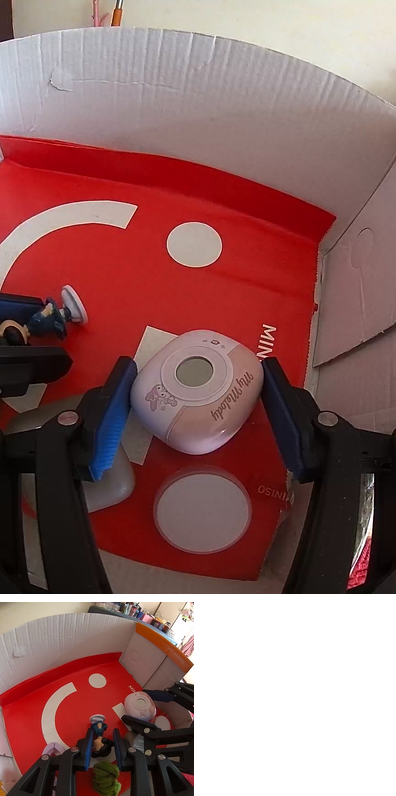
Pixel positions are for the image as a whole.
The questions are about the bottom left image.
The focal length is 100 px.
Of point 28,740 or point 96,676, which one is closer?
point 28,740

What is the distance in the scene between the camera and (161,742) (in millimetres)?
82

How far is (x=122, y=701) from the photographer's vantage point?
0.17 metres

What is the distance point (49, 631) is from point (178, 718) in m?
0.25

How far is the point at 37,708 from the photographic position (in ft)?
0.42

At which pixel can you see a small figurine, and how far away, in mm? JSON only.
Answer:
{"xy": [100, 738], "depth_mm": 104}

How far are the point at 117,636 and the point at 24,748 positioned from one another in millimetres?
233

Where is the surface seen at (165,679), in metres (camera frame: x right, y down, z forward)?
(0.121, -0.036, 0.144)

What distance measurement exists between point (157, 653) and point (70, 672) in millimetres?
157

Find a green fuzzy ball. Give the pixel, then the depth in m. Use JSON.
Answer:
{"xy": [106, 778], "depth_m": 0.075}

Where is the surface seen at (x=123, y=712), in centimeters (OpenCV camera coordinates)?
(4.2, 2.2, 15.4)

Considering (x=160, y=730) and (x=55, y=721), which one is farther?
(x=55, y=721)

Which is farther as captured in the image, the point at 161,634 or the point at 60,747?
the point at 161,634

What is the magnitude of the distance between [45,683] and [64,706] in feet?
0.17

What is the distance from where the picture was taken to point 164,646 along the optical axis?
4.58 inches

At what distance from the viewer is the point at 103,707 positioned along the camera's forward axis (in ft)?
0.50

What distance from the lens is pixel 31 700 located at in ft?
0.44

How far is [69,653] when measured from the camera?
138 mm

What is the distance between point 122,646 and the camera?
17.9 centimetres

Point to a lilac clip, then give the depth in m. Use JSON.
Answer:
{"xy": [53, 749], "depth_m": 0.091}

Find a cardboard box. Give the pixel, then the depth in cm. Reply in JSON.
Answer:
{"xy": [64, 641], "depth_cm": 11.7}
